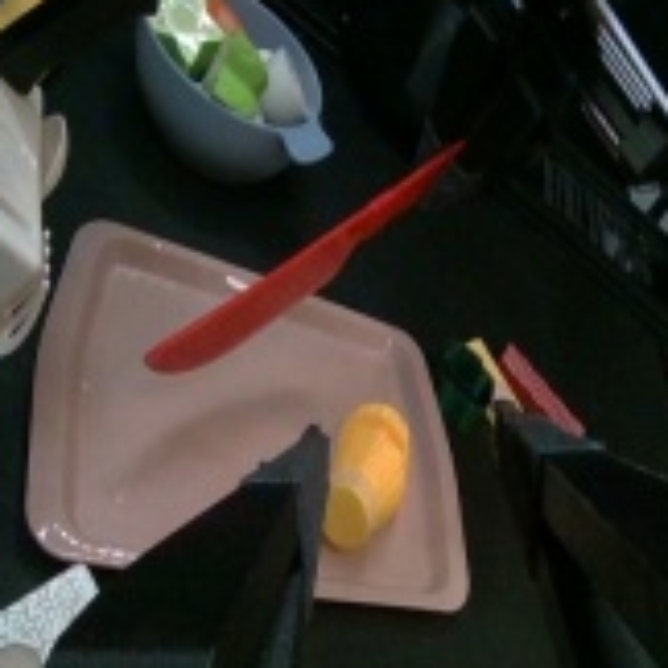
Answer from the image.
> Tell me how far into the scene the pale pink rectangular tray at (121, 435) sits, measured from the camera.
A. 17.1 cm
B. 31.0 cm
B.
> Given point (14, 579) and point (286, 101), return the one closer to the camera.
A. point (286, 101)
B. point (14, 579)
B.
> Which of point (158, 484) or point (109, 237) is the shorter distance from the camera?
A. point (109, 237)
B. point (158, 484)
B.
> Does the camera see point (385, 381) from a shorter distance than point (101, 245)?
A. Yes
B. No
B.
